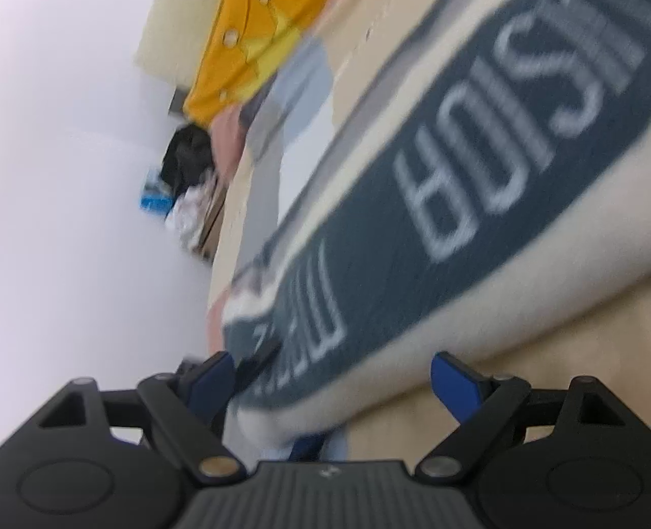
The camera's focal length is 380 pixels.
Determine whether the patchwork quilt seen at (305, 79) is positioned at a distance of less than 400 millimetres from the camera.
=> No.
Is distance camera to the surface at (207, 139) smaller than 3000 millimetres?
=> Yes.
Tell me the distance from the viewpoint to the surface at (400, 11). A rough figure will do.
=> 417 millimetres.
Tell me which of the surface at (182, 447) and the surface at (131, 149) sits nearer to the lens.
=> The surface at (182, 447).
